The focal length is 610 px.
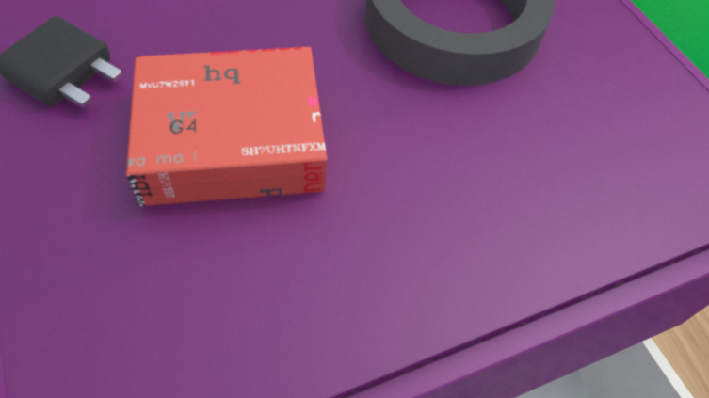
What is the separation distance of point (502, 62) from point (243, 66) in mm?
140

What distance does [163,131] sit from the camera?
0.914 ft

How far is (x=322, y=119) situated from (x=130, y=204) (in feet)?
0.35

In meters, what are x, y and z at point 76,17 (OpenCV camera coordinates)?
(-0.164, -0.107, 0.353)

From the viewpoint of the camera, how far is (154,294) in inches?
10.43

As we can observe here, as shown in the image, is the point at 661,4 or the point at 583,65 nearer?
the point at 583,65

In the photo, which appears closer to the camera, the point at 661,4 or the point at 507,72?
the point at 507,72

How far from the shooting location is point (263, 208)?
29.2 cm

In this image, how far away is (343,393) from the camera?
9.88 inches

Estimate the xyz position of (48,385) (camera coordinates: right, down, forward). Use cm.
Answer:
(-12.2, 7.5, 24.1)

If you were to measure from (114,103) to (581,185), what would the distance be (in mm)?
246

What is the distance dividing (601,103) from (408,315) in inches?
6.74

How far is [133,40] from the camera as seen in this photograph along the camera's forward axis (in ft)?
1.14

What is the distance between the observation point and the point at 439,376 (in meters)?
0.26

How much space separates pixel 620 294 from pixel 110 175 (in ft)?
0.82

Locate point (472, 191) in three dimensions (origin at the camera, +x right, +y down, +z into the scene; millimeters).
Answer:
(58, -4, 306)

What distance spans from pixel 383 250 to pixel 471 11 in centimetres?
17.8

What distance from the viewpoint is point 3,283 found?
26.2cm

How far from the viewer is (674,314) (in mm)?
372

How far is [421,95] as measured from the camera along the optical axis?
338 mm
